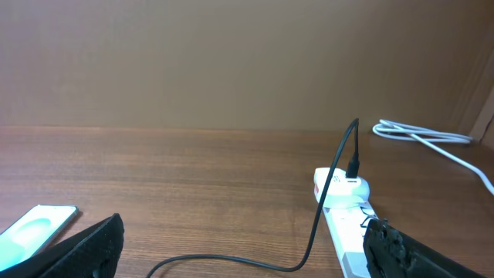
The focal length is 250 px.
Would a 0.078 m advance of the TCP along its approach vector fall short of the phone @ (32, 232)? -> yes
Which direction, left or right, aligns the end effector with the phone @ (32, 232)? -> left
